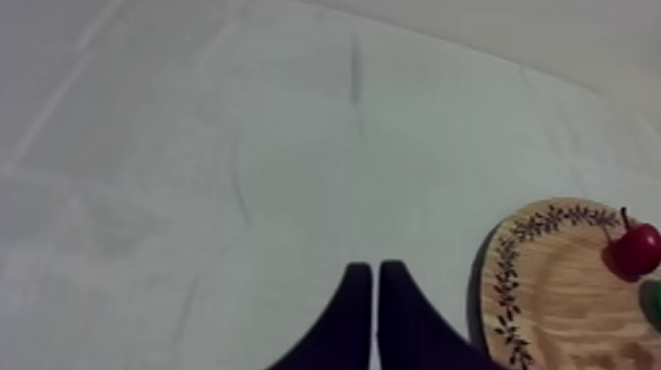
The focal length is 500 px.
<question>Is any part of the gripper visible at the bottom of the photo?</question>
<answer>Yes, two dark fingertips.</answer>
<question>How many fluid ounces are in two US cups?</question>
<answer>16 fluid ounces</answer>
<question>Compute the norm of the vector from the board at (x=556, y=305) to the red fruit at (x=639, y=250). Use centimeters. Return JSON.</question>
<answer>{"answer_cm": 10.0}</answer>
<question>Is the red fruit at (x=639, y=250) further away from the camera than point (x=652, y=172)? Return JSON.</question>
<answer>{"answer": false}</answer>
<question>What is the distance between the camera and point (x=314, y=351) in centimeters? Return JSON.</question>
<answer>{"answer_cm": 8.7}</answer>
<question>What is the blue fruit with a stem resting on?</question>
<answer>The fruit is red, not blue; it's on a wooden board.</answer>
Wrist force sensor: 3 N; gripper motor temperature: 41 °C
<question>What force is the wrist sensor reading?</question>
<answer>The wrist force sensor is reading 3 N.</answer>
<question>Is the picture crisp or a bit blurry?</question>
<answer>It is a bit blurry, with soft edges and little fine detail.</answer>
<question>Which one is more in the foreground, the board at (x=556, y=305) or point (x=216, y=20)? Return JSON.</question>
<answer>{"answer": "board at (x=556, y=305)"}</answer>
